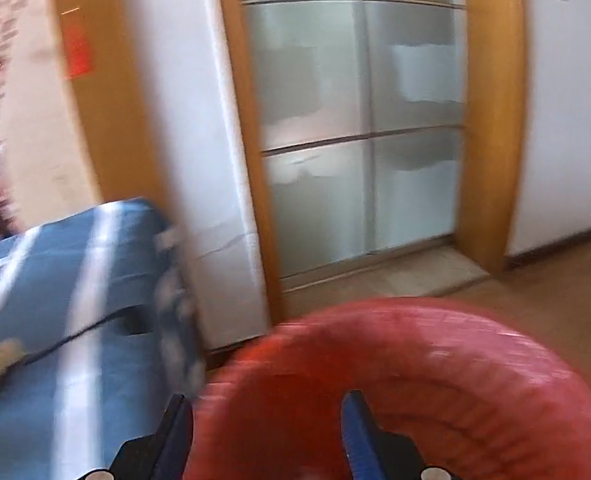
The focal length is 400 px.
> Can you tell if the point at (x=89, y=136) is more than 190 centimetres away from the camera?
no
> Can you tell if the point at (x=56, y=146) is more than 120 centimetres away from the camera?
no
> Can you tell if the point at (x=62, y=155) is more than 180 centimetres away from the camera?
no
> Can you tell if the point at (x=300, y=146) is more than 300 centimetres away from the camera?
no
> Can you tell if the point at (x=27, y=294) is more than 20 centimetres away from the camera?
yes
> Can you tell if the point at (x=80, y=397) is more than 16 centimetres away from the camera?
yes
